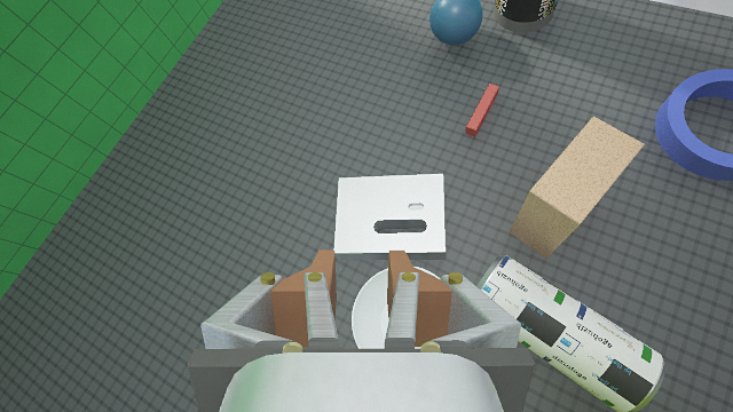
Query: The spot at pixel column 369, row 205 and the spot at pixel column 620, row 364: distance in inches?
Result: ~9.0 inches.
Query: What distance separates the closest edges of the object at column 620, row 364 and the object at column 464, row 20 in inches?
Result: ~9.4 inches.
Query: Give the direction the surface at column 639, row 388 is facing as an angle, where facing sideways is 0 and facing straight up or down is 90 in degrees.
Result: ~71°.
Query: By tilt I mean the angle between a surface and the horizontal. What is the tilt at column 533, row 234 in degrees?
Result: ~90°.
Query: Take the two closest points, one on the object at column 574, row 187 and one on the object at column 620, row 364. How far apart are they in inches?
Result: ~1.0 inches.
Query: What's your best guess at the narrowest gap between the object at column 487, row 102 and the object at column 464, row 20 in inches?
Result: ~2.3 inches.
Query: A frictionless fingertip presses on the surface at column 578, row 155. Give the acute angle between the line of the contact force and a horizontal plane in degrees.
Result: ~90°.
